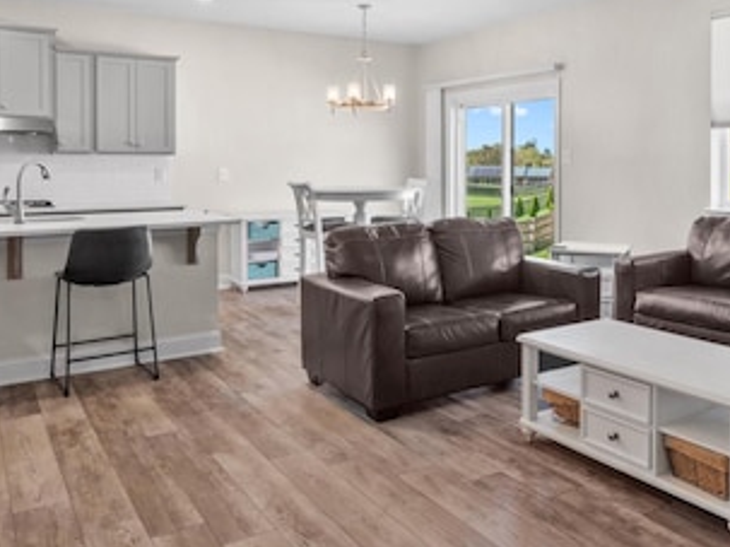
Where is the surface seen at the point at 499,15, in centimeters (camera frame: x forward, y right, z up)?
(645, 127, 245)

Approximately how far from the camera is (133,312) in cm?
490

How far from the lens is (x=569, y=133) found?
605 centimetres

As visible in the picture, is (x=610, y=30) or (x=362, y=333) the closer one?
(x=362, y=333)

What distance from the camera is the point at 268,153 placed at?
306 inches

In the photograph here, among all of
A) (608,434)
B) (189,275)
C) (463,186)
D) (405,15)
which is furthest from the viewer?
(463,186)

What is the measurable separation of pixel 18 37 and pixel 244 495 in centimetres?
496

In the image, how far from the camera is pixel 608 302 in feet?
17.0

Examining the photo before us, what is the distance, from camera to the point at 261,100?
7.64 metres

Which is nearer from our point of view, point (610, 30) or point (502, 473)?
point (502, 473)

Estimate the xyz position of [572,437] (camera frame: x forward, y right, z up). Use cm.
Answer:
(300, 88, -69)

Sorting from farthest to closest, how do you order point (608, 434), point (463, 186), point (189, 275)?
point (463, 186), point (189, 275), point (608, 434)

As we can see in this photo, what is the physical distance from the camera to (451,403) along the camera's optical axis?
3855 mm

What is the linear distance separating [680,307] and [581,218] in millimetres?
2121

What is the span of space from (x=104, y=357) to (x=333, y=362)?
1.64 metres

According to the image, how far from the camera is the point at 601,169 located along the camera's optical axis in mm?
5769

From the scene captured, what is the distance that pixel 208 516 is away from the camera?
2875 millimetres

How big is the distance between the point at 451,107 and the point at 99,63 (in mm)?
3453

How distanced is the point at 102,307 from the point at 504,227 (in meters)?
2.51

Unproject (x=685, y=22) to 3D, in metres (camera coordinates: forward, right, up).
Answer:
(4.83, 2.39, 1.87)

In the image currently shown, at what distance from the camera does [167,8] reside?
6704 mm

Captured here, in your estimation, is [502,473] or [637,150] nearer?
[502,473]

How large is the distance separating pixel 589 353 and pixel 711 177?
270 cm
